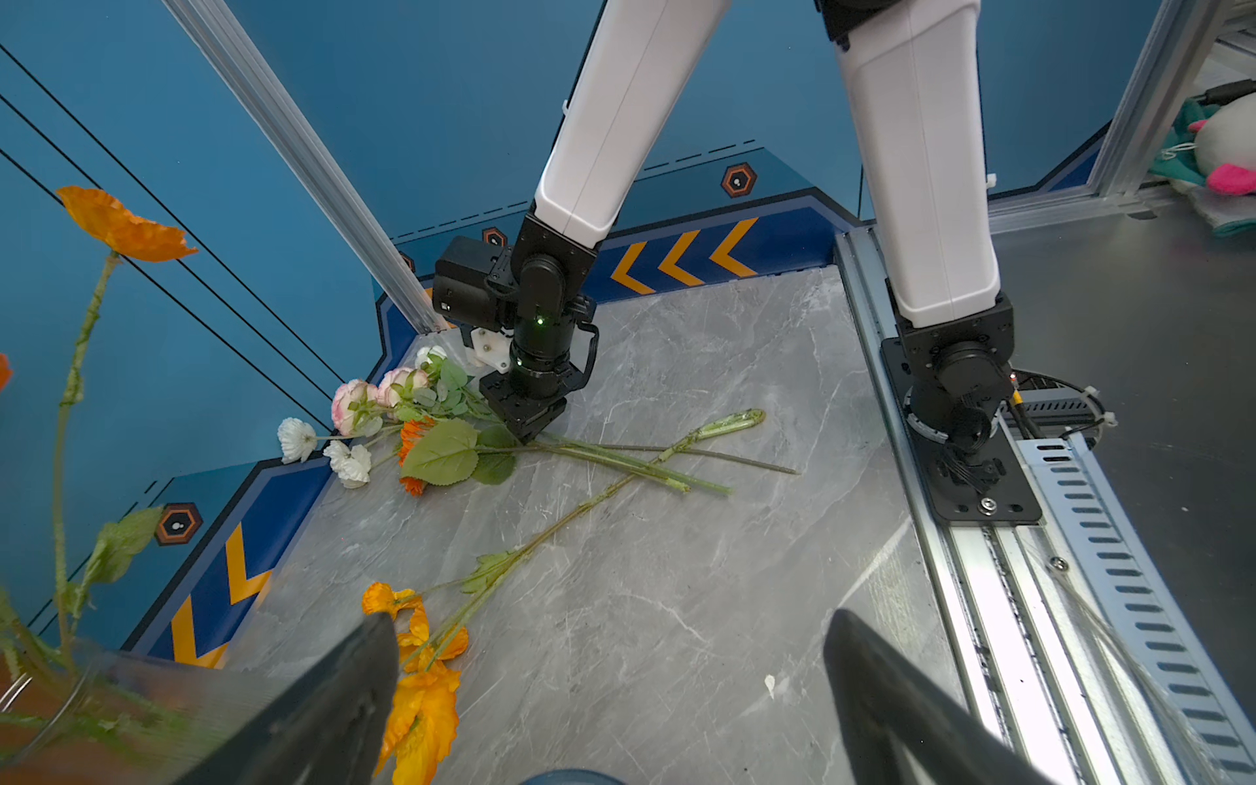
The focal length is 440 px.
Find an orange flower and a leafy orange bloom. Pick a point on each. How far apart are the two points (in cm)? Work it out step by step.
Orange flower: pixel (146, 241), depth ≈ 25.8 cm
Leafy orange bloom: pixel (381, 598), depth ≈ 43.4 cm
Offset across the image ≈ 28.0 cm
Depth offset = 43.4 − 25.8 = 17.6 cm
Distance = √(offset across the image² + depth offset²) = √(28.0² + 17.6²) = 33.1 cm
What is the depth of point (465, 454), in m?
0.539
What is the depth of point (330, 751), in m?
0.072
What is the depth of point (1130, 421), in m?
0.363
